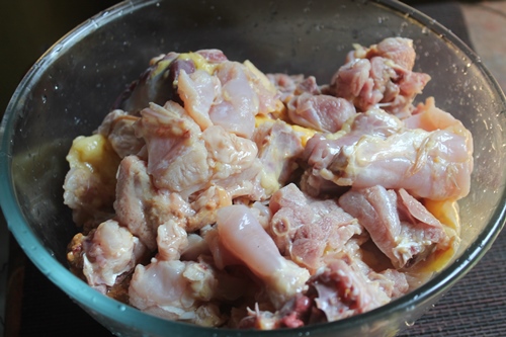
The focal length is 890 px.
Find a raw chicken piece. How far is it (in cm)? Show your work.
Pixel: (395, 156)
Edge pixels: (306, 148), (472, 164)
Span in pixels = sqrt((472 - 306)^2 + (164 - 148)^2) = 167 px
Actual span: about 8.0 cm
Depth = focal length * actual span / span in pixels = 890 * 8.0 / 167 = 42.6 cm
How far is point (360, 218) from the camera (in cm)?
41.8
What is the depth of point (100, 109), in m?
0.52
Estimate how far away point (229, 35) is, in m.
0.54
